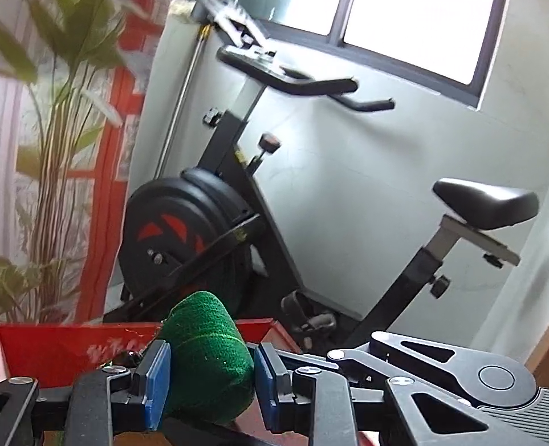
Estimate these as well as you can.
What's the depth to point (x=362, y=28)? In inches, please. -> Close to 51.5 inches.
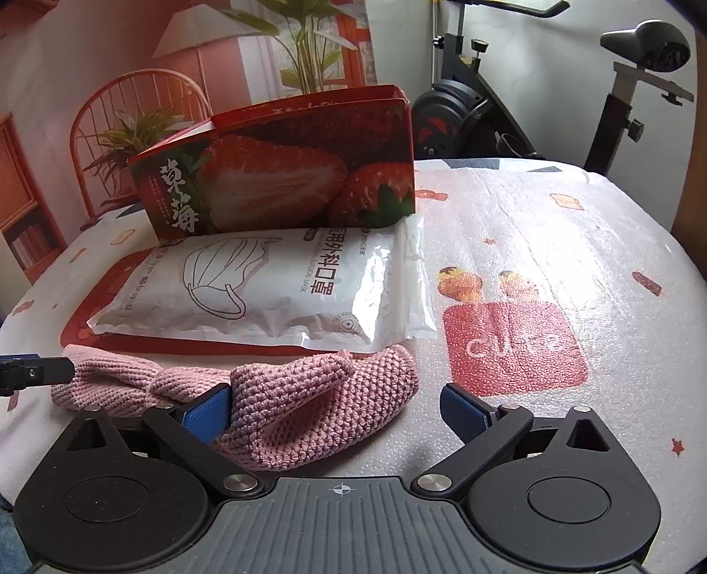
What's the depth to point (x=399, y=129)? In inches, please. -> Close to 9.8 inches.
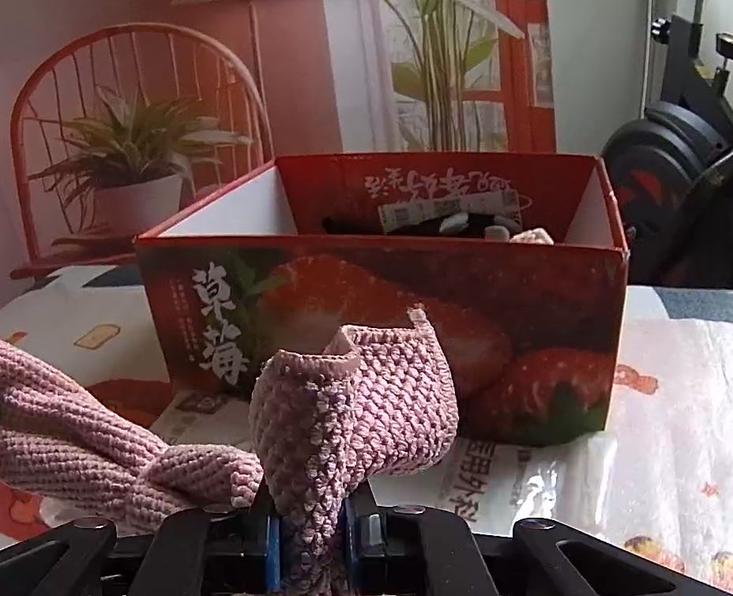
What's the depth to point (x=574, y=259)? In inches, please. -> Close to 11.2 inches.
